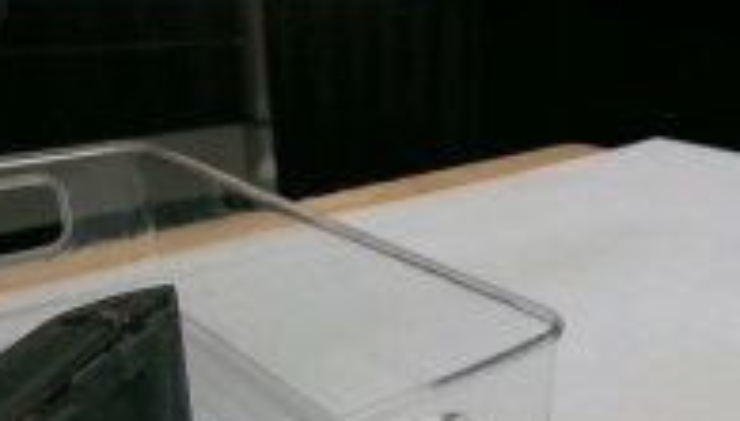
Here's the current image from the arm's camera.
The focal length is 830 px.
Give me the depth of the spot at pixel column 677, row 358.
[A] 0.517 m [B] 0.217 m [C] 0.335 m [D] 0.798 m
[C]

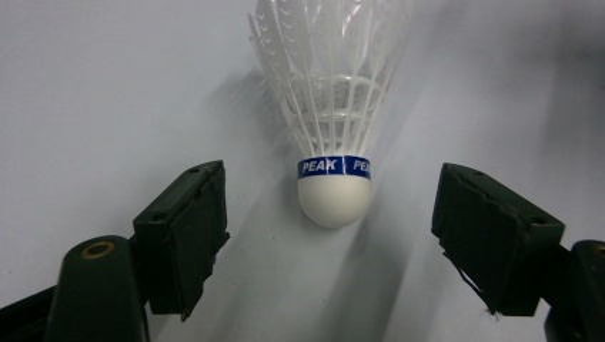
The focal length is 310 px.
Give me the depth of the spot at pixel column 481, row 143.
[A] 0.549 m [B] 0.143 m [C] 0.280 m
[B]

